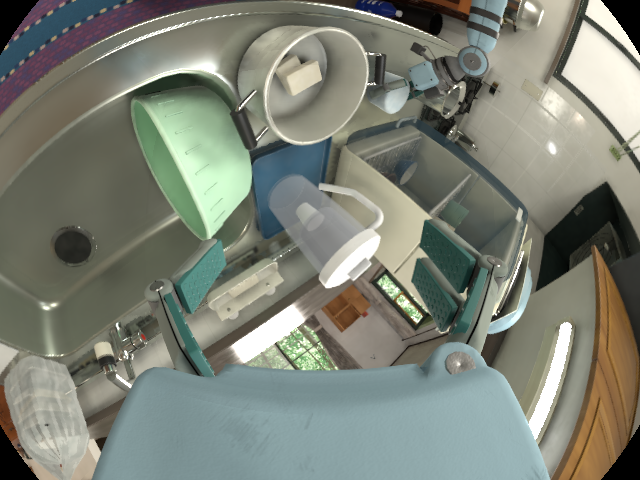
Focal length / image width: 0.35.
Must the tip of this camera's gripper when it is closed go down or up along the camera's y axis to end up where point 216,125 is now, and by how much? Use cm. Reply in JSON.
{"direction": "up", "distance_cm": 16.3}

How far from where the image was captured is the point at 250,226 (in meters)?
0.53

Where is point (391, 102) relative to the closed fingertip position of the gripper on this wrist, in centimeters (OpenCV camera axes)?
(16.2, -32.0, 29.1)

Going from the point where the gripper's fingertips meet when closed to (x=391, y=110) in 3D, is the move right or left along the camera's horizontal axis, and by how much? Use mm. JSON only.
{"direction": "right", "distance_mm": 168}

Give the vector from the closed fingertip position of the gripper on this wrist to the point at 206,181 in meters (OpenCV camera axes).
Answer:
(-0.147, -0.083, 0.125)

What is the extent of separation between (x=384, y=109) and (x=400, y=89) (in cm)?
6.4

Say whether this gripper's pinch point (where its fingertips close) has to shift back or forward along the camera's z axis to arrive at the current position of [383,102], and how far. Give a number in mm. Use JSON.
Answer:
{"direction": "forward", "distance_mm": 285}

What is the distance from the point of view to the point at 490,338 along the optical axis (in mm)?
628

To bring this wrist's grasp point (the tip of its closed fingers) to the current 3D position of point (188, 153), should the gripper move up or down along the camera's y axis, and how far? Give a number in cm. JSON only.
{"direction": "up", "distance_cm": 11.2}

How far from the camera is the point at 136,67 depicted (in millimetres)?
139

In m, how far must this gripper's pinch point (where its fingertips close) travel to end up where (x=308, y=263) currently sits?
0.57

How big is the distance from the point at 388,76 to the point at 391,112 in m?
0.09

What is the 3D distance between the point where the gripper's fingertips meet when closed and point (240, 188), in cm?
25.4

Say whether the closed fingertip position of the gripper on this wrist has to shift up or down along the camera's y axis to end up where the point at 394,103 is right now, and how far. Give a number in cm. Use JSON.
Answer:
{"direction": "up", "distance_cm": 32.5}

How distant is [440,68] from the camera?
0.948ft

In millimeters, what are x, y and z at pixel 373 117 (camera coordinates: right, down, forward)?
(143, -328, 524)

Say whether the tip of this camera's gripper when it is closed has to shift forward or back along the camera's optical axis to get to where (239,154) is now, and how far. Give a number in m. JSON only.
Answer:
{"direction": "forward", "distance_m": 0.164}

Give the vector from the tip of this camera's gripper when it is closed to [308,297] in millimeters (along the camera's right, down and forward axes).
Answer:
(-33, 157, 492)

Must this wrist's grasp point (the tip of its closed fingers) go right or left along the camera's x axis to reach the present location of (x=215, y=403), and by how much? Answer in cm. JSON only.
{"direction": "left", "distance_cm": 1.8}

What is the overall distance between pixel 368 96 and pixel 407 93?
99mm
